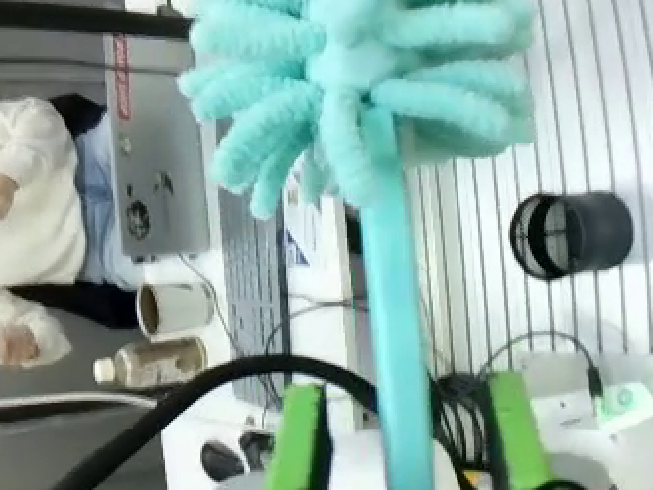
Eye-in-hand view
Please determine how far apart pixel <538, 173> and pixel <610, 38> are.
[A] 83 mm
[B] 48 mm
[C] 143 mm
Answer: C
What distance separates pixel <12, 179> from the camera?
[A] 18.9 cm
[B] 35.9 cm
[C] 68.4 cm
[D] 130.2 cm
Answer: D
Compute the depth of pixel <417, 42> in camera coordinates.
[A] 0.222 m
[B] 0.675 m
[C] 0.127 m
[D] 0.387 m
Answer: C
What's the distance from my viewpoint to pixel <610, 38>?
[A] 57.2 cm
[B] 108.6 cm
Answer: A
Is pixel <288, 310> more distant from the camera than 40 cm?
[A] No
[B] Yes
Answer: B
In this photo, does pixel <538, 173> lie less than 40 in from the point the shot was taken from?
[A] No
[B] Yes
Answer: B
